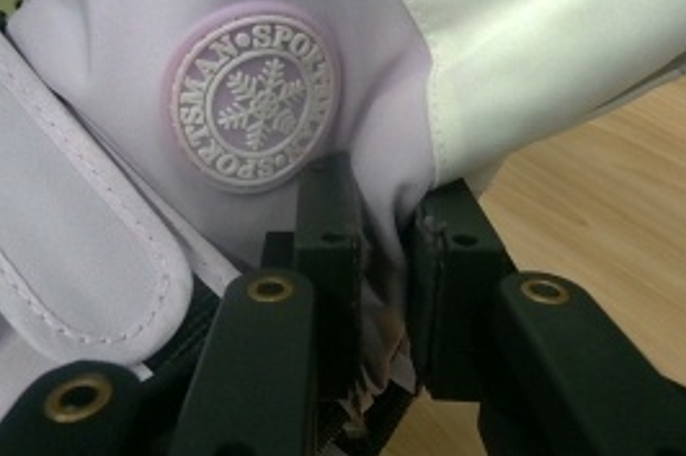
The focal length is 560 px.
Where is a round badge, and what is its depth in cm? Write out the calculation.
Position in the image: (254, 101)
Edges: (254, 9), (254, 189)
Apparent span = 189 - 9 = 180 px
Real span ≈ 2.8 cm
Distance = focal length · real span / apparent span = 560 · 2.8 / 180 = 8.7 cm
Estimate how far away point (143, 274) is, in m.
0.076
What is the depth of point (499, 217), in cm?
30.3
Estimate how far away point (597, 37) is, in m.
0.084
